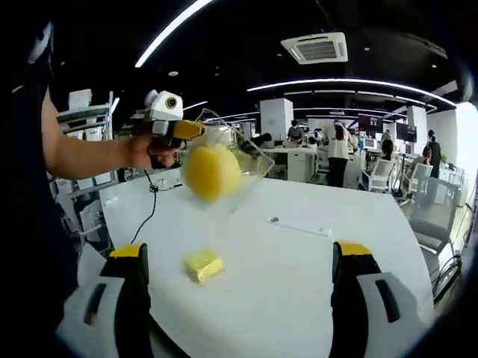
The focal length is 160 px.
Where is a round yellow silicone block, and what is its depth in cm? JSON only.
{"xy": [211, 167], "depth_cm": 17.6}
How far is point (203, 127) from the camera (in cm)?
20.6
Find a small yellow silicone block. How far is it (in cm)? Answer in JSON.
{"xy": [203, 264], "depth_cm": 37.6}
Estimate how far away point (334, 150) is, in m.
2.208
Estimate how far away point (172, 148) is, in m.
0.282
